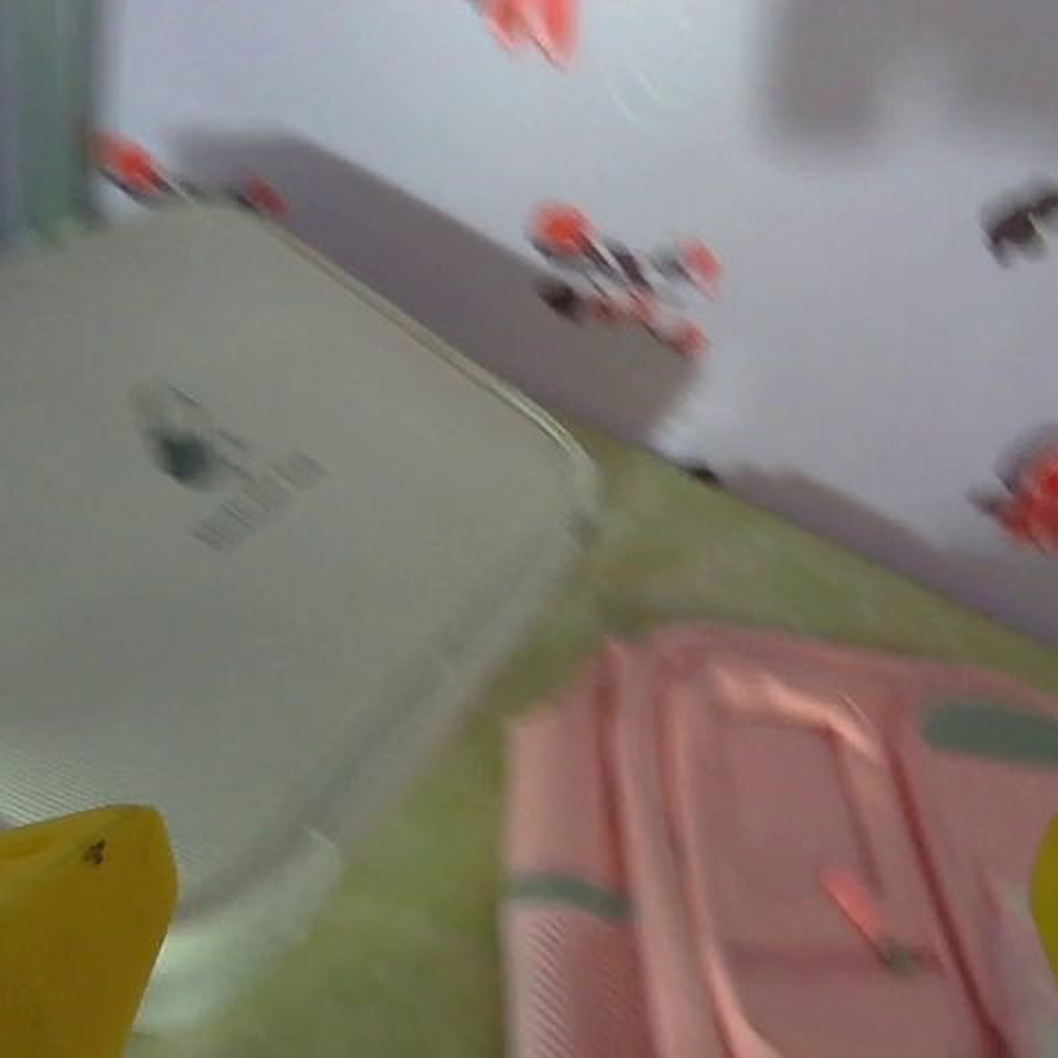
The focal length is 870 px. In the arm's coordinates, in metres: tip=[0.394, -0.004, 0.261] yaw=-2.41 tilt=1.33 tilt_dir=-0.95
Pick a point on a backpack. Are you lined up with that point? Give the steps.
Backpack: pixel (834, 860)
Spot straight below the gripper: below the picture
Offset right in the picture ≈ 0.187 m
Offset up in the picture ≈ 0.106 m
Picture right, in the arm's axes = (cos(yaw), sin(yaw)) = (cos(-2.41), sin(-2.41)) = (-0.744, -0.668)
Picture up, in the arm's axes = (-sin(yaw), cos(yaw)) = (0.668, -0.744)
Move = offset right * picture right + offset up * picture up = 0.187 * (-0.744, -0.668) + 0.106 * (0.668, -0.744) = (-0.068, -0.204) m
New position = tip + move = (0.394, -0.004) + (-0.068, -0.204) = (0.326, -0.208) m
Distance to move = sqrt((-0.068)^2 + (-0.204)^2) = 0.215 m
Lined up (within 0.02 m)? 0.215 >= 0.02, so no
